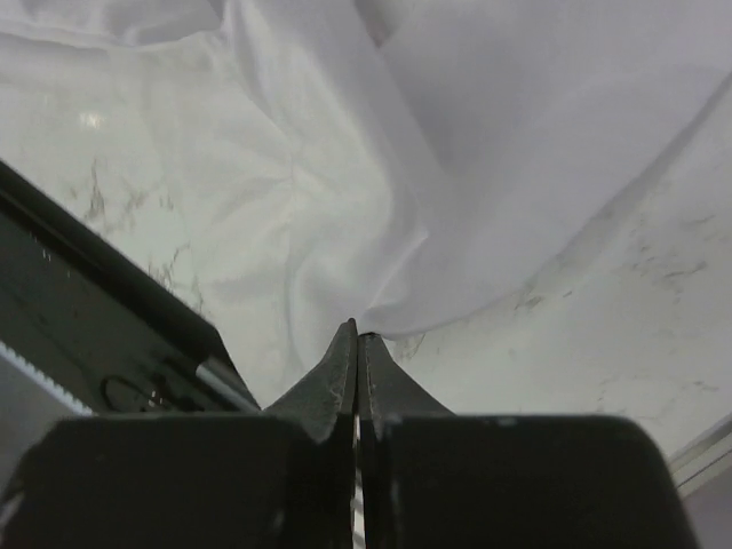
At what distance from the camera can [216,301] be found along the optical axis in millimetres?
344

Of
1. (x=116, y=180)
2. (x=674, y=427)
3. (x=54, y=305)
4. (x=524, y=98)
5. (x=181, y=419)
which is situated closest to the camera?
(x=181, y=419)

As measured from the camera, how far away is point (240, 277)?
333mm

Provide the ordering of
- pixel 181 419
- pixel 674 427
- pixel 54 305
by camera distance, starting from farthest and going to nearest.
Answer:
pixel 54 305, pixel 674 427, pixel 181 419

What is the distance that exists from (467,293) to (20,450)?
0.463 m

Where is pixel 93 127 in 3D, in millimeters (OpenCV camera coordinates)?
(-199, -109, 325)

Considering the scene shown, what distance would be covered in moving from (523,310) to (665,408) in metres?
0.116

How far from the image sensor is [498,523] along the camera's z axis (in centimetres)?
2.9

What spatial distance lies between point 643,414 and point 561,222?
0.146 meters

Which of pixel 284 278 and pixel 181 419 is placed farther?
pixel 284 278

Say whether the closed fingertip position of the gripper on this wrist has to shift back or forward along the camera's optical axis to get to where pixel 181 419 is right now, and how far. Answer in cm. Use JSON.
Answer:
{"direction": "back", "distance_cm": 11.3}

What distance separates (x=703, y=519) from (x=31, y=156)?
0.567m

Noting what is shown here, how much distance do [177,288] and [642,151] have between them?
13.06 inches

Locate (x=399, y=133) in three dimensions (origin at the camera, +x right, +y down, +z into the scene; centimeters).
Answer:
(2.2, -8.9, 27.9)

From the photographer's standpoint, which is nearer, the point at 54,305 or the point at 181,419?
the point at 181,419

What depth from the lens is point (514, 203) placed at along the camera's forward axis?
0.282 meters

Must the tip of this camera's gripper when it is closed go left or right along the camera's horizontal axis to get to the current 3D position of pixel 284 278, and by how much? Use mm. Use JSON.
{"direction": "left", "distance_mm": 55}

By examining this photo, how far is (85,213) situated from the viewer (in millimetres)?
348

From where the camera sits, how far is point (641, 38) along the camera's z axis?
0.794ft

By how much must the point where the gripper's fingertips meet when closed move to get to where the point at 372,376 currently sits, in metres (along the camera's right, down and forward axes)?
(0.004, 0.002, -0.050)

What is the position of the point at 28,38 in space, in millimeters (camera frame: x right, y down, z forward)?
(-239, -169, 316)

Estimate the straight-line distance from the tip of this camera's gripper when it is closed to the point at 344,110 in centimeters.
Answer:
16.1

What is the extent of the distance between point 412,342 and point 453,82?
0.570ft

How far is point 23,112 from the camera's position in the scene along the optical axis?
334 millimetres

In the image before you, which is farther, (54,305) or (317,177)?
(54,305)

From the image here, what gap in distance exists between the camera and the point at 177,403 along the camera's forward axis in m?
0.372

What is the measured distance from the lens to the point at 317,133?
10.85 inches
